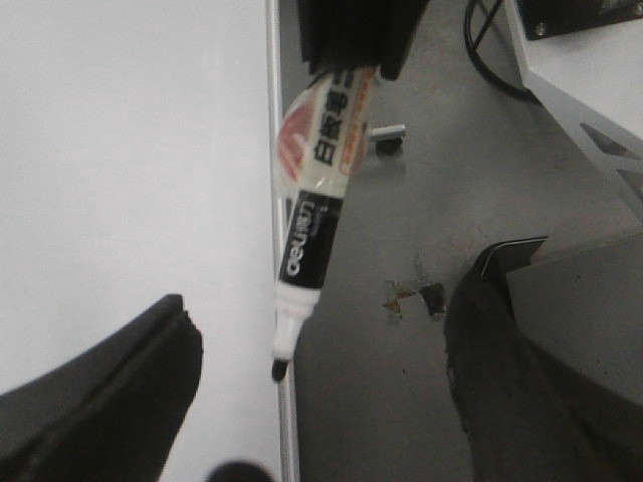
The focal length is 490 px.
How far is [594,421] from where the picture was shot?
0.205ft

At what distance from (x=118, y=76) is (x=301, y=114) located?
0.263m

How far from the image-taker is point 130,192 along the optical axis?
13.74 inches

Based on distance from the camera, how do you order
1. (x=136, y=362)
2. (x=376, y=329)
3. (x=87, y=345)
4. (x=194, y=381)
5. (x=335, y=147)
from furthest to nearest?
(x=376, y=329), (x=87, y=345), (x=335, y=147), (x=194, y=381), (x=136, y=362)

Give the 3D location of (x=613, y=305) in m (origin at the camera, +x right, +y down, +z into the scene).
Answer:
(0.322, 0.094, 0.554)

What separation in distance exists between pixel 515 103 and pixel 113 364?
1.164 metres

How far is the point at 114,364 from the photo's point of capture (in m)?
0.081

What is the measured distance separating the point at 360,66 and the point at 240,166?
0.290 metres

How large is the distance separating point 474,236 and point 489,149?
0.665 ft

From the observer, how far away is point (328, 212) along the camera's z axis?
0.154 meters

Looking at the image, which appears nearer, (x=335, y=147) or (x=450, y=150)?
(x=335, y=147)

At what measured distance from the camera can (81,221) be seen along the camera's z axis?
1.050 ft

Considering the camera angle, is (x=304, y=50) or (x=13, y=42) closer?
(x=304, y=50)

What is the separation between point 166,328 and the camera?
96 millimetres

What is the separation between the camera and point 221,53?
454mm

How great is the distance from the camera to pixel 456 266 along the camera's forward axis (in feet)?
3.348

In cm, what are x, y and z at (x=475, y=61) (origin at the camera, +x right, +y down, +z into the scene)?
(35.2, -36.5, 114.4)

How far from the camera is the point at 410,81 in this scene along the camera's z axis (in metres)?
1.161

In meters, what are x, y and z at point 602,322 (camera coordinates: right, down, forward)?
(0.321, 0.117, 0.574)

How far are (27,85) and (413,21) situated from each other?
27.8cm

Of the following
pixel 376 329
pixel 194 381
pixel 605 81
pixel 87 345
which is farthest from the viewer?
pixel 376 329

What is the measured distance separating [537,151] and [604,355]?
23.98 inches

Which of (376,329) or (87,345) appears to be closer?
(87,345)
